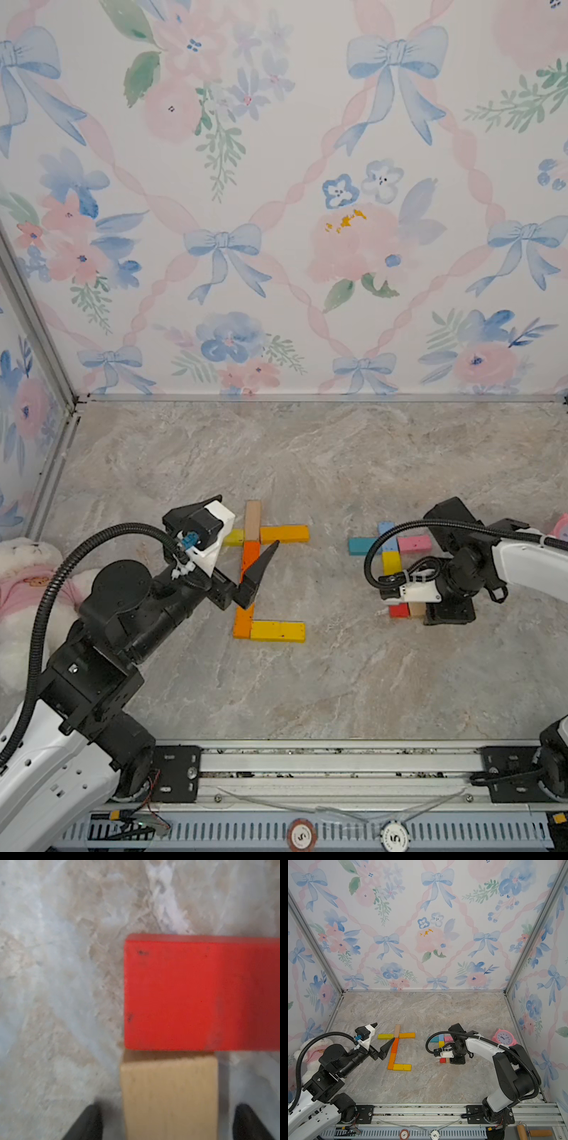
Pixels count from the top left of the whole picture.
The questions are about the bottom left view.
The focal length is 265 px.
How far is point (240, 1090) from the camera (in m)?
0.098
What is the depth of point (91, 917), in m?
0.081
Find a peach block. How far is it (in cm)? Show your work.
Pixel: (168, 1100)
Endpoints: (124, 1127), (218, 1127)
Size in pixels = 218 - 124 = 94 px
True size ≈ 2.9 cm
Depth = focal length * true size / size in pixels = 265 * 2.9 / 94 = 8.2 cm
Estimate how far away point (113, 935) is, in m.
0.083
